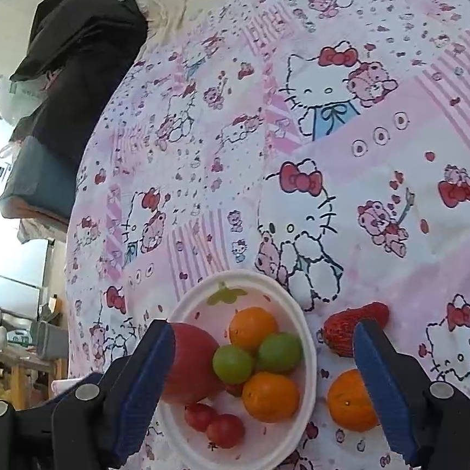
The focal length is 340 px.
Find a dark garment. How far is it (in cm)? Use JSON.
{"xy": [76, 35], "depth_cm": 88.1}
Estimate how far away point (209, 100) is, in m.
0.469
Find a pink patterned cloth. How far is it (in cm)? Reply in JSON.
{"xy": [441, 122], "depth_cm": 21.6}
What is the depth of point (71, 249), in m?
0.523
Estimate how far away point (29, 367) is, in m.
1.264
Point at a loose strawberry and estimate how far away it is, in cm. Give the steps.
Pixel: (345, 323)
Edges: (329, 348), (378, 301)
Apparent span = sqrt((378 - 329)^2 + (348 - 301)^2) = 68 px
Physical span: about 4.7 cm
Depth = focal length * physical span / apparent span = 340 * 4.7 / 68 = 23.5 cm
